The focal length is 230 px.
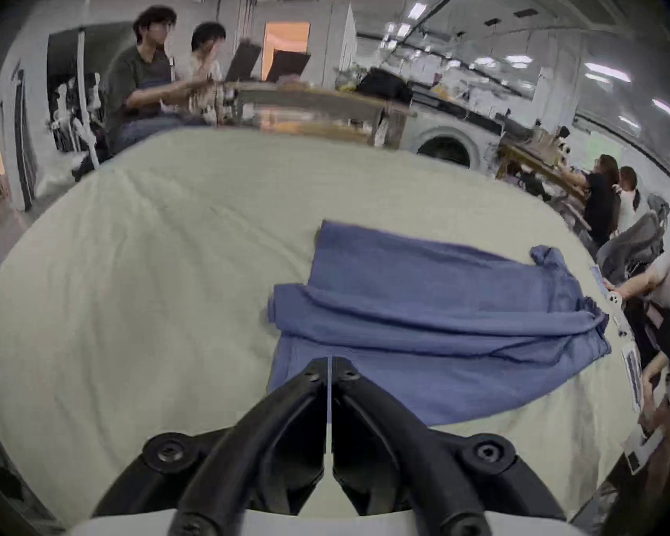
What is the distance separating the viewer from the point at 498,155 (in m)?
1.023

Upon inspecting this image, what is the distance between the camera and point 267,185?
1.284 feet

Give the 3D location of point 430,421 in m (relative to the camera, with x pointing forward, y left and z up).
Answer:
(0.162, -0.086, -0.137)

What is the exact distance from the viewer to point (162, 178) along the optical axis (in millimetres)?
366

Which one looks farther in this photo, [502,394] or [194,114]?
[194,114]

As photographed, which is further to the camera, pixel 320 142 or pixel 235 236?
pixel 320 142

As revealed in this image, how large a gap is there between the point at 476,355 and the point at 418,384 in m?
0.088

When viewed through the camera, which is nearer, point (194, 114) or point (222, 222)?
point (222, 222)

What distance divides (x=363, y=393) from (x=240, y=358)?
14.3cm

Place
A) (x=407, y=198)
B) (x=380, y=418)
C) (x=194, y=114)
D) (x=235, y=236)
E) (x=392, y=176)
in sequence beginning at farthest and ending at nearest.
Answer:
(x=194, y=114) → (x=392, y=176) → (x=407, y=198) → (x=235, y=236) → (x=380, y=418)

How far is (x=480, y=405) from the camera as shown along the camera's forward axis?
0.174 meters

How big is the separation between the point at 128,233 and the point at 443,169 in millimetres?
903

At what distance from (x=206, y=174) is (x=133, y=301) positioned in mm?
320

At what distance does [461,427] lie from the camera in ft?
0.519

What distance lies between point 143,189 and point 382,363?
51.2cm

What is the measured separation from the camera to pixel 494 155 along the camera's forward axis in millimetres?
1014

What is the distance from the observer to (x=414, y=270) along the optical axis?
11.61 inches

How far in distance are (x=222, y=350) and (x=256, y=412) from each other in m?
0.139

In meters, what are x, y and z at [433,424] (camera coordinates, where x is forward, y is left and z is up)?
(0.160, -0.089, -0.141)

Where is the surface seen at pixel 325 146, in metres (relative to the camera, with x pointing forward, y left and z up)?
(0.644, 0.028, 0.381)

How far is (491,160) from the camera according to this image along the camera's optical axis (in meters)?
1.039

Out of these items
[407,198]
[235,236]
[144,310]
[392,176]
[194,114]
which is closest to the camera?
[144,310]

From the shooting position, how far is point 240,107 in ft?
3.159
